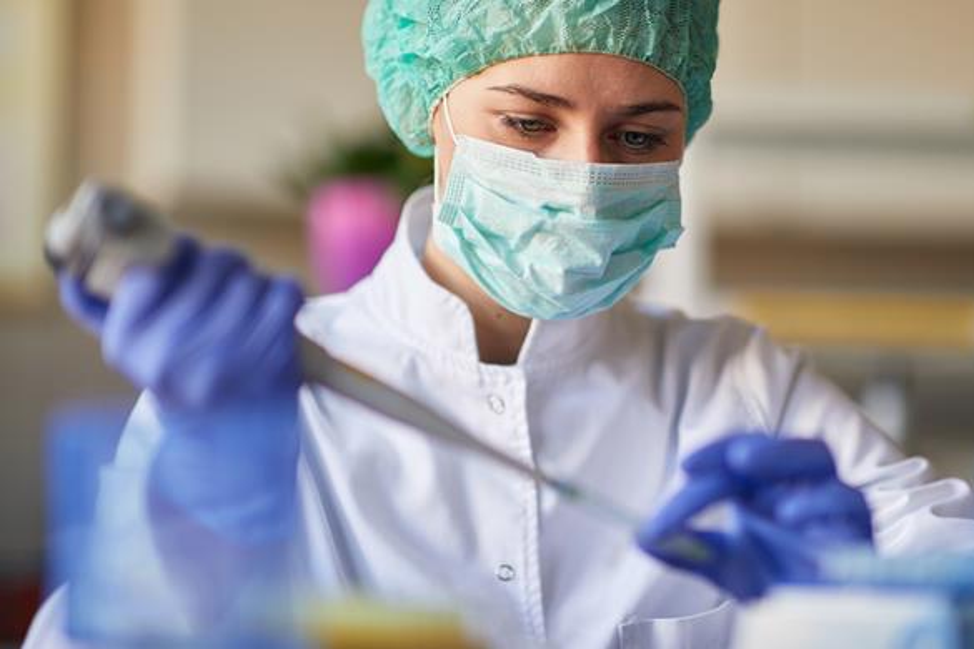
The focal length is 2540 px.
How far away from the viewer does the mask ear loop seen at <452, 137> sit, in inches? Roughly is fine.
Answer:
54 in
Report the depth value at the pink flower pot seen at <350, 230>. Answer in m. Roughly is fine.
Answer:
2.53 m
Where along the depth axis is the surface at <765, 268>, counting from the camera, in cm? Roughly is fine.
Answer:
312 cm
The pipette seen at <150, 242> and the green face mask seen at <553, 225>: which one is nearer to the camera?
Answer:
The pipette
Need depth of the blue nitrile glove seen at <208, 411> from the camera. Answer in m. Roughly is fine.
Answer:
1.08 m
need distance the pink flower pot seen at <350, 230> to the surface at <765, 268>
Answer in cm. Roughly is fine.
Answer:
73 cm
